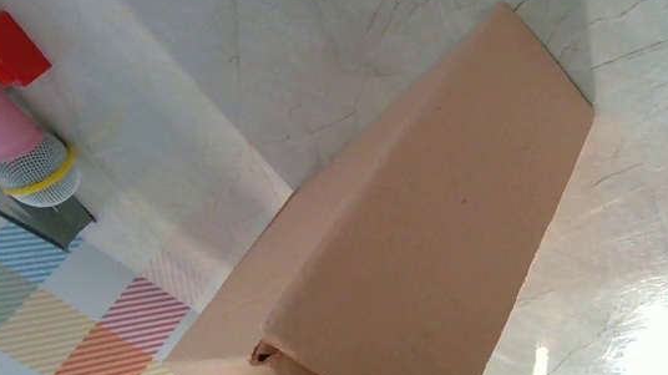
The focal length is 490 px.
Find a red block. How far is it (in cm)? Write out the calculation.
Pixel: (14, 61)
Edges: (16, 24), (16, 84)
Apparent size = 84 - 24 = 60 px
Actual size ≈ 3.0 cm
Depth = focal length · actual size / apparent size = 490 · 3.0 / 60 = 24.5 cm
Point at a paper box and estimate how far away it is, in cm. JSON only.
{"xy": [358, 322], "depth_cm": 8.4}
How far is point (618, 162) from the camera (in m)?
0.142
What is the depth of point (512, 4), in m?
0.119
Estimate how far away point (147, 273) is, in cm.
60.8
